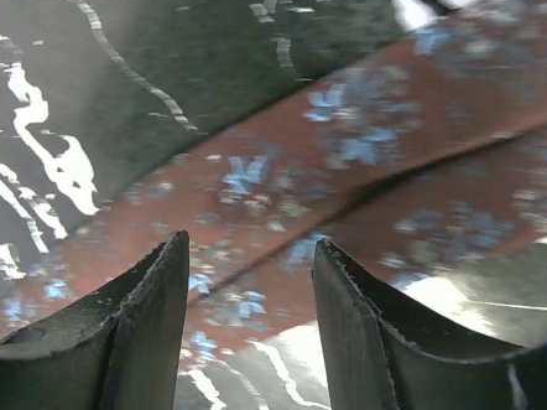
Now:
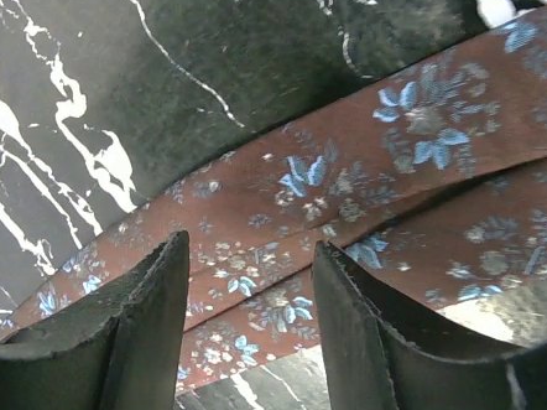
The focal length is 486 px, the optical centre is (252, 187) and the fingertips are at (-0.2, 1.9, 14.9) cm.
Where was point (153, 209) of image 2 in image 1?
[113, 211]
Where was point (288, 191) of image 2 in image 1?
[235, 189]
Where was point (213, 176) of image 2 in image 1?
[166, 177]
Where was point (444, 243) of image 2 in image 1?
[378, 234]
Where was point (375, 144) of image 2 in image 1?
[311, 142]
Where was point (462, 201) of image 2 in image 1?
[392, 194]
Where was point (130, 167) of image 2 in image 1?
[91, 171]
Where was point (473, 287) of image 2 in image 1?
[404, 276]
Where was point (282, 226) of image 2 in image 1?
[231, 223]
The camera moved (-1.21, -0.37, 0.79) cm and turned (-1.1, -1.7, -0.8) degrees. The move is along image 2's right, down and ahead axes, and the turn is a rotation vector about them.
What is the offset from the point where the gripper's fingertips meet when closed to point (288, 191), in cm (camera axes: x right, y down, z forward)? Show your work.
Match in image 1: (235, 189)
Lens distortion: small
Without the rotation = (235, 189) rotated by (1.1, 1.7, 0.8) degrees = (249, 180)
Parallax in x = 249 - 288 = -39 px
Pixels from centre = 249 - 252 = -3 px
Depth = (focal length * move right - pixels from centre * move ahead) / parallax = (486 * (-1.21) - (-3) * 0.79) / (-39) = (-588.06 - (-2.37)) / (-39) = -585.69 / (-39) = 15.0 cm
Right of the camera = (x - centre x) * depth / focal length = (288 - 252) * 15.0 / 486 = 1.1 cm
Down from the camera = (y - centre y) * depth / focal length = (191 - 187) * 15.0 / 486 = 0.1 cm
From the fingertips = (right, down, depth) - fingertips = (1.1, 0.1, 15.0) - (-0.2, 1.9, 14.9) = (1.3, -1.8, 0.1) cm
If I closed now, would that point be between the fingertips? maybe
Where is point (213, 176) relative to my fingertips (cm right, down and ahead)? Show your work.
Match in image 1: (166, 177)
Lens distortion: small
Without the rotation = (166, 177) rotated by (1.1, 1.7, 0.8) degrees = (181, 167)
Parallax in x = 181 - 213 = -32 px
Pixels from centre = 181 - 252 = -71 px
Depth = (focal length * move right - pixels from centre * move ahead) / parallax = (486 * (-1.21) - (-71) * 0.79) / (-32) = (-588.06 - (-56.09)) / (-32) = -531.97 / (-32) = 16.6 cm
Right of the camera = (x - centre x) * depth / focal length = (213 - 252) * 16.6 / 486 = -1.3 cm
Down from the camera = (y - centre y) * depth / focal length = (176 - 187) * 16.6 / 486 = -0.4 cm
From the fingertips = (right, down, depth) - fingertips = (-1.3, -0.4, 16.6) - (-0.2, 1.9, 14.9) = (-1.1, -2.3, 1.7) cm
If I closed now, would that point be between the fingertips? no
